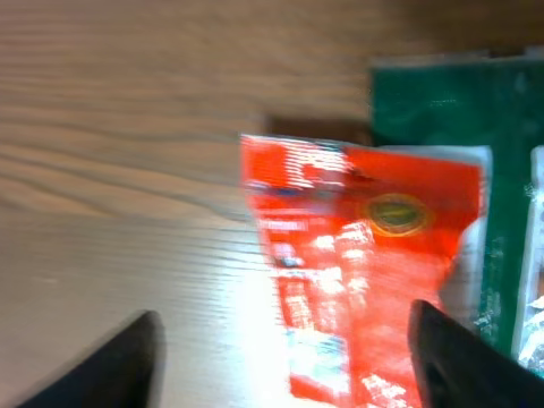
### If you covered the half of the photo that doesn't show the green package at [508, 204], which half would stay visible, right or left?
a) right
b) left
a

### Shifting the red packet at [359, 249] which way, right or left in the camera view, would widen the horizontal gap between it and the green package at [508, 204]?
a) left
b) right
a

